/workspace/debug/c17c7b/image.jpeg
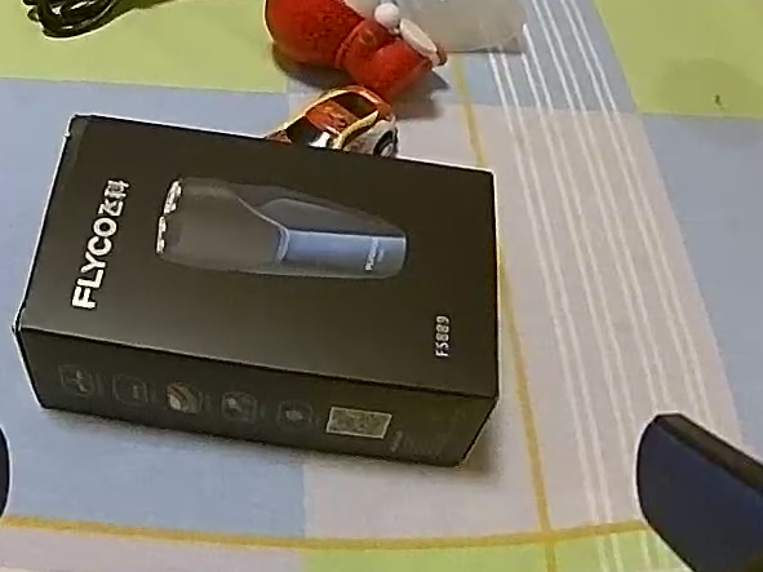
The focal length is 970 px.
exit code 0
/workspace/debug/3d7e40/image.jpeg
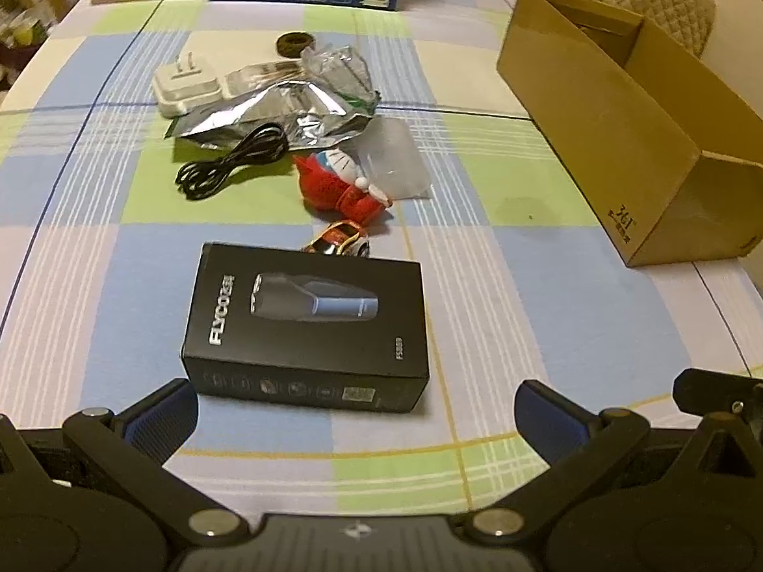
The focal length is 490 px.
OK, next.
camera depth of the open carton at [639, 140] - 343 mm.
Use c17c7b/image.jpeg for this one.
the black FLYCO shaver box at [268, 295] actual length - 126 mm.
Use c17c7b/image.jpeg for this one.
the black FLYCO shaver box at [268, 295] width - 88 mm.
